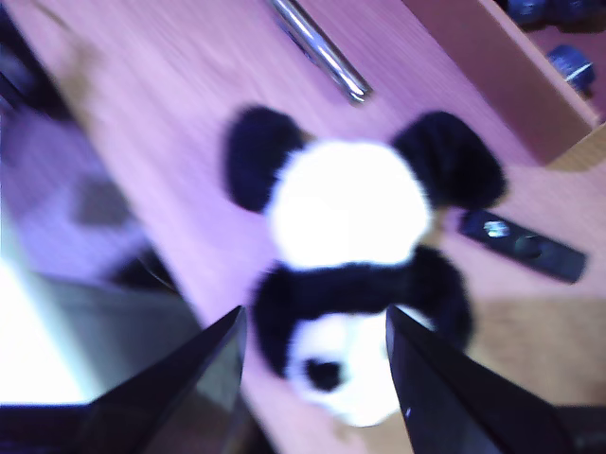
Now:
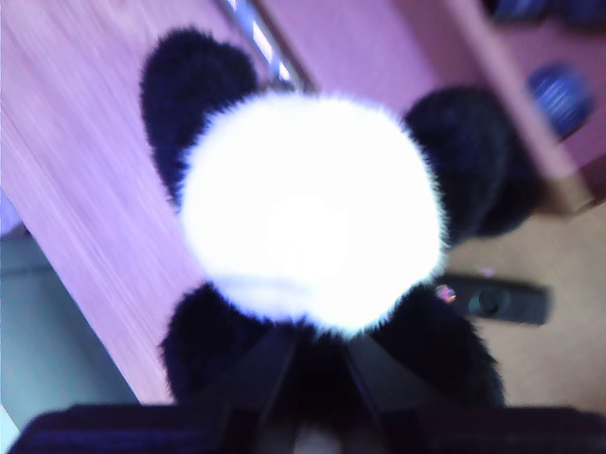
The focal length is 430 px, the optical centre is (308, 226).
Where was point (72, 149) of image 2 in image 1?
[178, 154]
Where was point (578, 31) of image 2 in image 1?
[575, 27]
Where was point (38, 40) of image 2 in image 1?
[153, 75]
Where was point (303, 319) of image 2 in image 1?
moved
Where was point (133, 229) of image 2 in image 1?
[226, 213]
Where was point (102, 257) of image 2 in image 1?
[200, 238]
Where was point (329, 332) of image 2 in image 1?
moved
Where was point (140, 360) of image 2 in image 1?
hidden
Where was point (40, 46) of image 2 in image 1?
[155, 80]
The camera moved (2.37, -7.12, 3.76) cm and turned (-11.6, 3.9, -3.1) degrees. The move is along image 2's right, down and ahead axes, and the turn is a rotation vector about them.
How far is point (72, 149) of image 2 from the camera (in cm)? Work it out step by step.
Same point in image 1: (178, 154)
Lens distortion: small
Corrected for the turn = (178, 154) rotated by (11.6, -3.9, 3.1) degrees = (143, 48)
Shift in y = 48 - 149 = -101 px
Pixels from centre = 48 - 226 = -178 px
Depth = (focal length · move down - pixels from centre · move ahead) / shift = (430 · (-7.12) - (-178) · 3.76) / (-101) = (-3061.6 - (-669.28)) / (-101) = -2392.32 / (-101) = 23.7 cm
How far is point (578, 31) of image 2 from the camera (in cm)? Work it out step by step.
Same point in image 1: (575, 27)
Lens distortion: small
Corrected for the turn = (575, 27) rotated by (11.6, -3.9, 3.1) degrees = (578, -63)
Shift in y = -63 - 31 = -94 px
Pixels from centre = -63 - 226 = -289 px
Depth = (focal length · move down - pixels from centre · move ahead) / shift = (430 · (-7.12) - (-289) · 3.76) / (-94) = (-3061.6 - (-1086.64)) / (-94) = -1974.96 / (-94) = 21.0 cm
